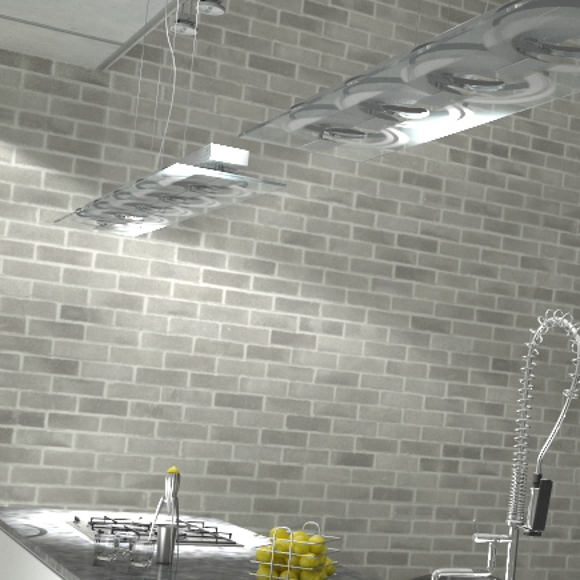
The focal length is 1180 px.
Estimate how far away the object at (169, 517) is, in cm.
351.9
